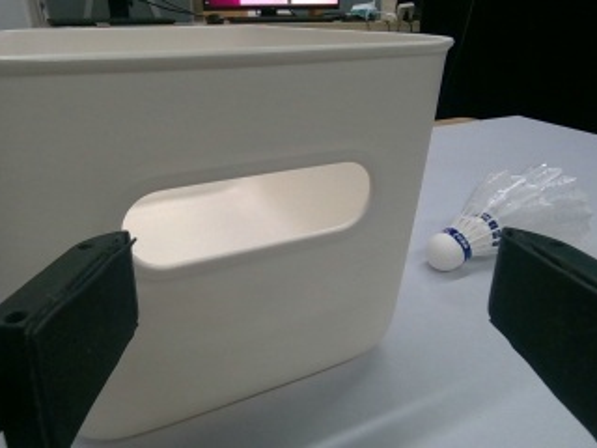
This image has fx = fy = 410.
Q: which of the spot at (34, 426) and the spot at (478, 208) does the camera see from farther away
A: The spot at (478, 208).
Q: Looking at this photo, what's the depth of the spot at (286, 333) in cm?
A: Roughly 17.0 centimetres.
Q: What's the distance to the spot at (83, 163) from the camera position in cm?
A: Roughly 10.4 centimetres.
Q: How far back from the lens is the spot at (359, 264) in cm?
A: Roughly 17.1 centimetres.
Q: How far back from the lens is the spot at (347, 385) in cm?
A: Roughly 19.5 centimetres.
Q: I want to know how far the spot at (97, 137) is from the camera. Report lengths in cm.
A: Roughly 10.2 centimetres.
Q: How far is it from the spot at (286, 333) over to the spot at (34, 426) in cm?
A: Roughly 11.9 centimetres.
